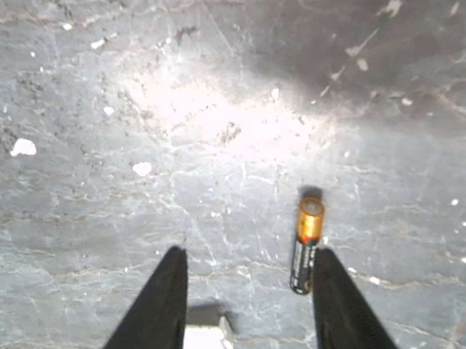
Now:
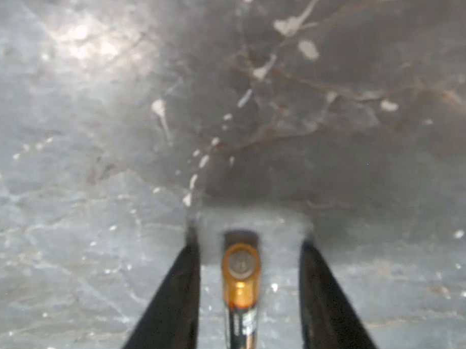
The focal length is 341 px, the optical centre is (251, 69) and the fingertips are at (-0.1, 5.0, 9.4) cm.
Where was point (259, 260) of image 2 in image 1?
[319, 209]
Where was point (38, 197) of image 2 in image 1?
[188, 149]
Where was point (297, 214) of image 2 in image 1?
[347, 175]
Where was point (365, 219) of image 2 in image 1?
[391, 183]
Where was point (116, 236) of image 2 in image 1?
[227, 185]
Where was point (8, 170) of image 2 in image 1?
[176, 128]
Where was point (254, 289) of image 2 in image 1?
[319, 227]
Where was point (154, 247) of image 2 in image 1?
[249, 196]
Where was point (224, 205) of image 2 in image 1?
[302, 165]
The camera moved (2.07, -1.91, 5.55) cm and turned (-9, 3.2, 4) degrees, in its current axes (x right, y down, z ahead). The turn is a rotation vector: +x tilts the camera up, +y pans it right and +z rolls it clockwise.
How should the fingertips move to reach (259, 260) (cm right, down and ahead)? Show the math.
Match in image 1: (319, 209)
Lens distortion: small
Corrected for the turn = (319, 209) rotated by (9, -3.2, -4) degrees = (304, 145)
Parallax in y = 145 - 260 = -115 px
Pixels from centre = 145 - 69 = 76 px
Depth = (focal length * move down - pixels from centre * move ahead) / parallax = (341 * (-1.91) - 76 * 5.55) / (-115) = (-651.31 - 421.8) / (-115) = -1073.11 / (-115) = 9.3 cm
Right of the camera ≈ 0.2 cm
Down from the camera ≈ 4.9 cm
Offset = (right, down, depth) - fingertips = (0.2, 4.9, 9.3) - (-0.1, 5.0, 9.4) = (0.3, -0.1, -0.1) cm
Between the fingers? yes
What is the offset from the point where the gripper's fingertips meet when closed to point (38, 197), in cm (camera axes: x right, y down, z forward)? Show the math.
Match in image 1: (188, 149)
Lens distortion: small
Corrected for the turn = (188, 149) rotated by (9, -3.2, -4) degrees = (174, 99)
Parallax in x = 174 - 38 = 136 px
Pixels from centre = 174 - 251 = -77 px
Depth = (focal length * move right - pixels from centre * move ahead) / parallax = (341 * 2.07 - (-77) * 5.55) / 136 = (705.87 - (-427.35)) / 136 = 1133.22 / 136 = 8.3 cm
Right of the camera ≈ -5.2 cm
Down from the camera ≈ 2.9 cm
Offset = (right, down, depth) - fingertips = (-5.2, 2.9, 8.3) - (-0.1, 5.0, 9.4) = (-5.1, -2.1, -1.1) cm
Between the fingers? no
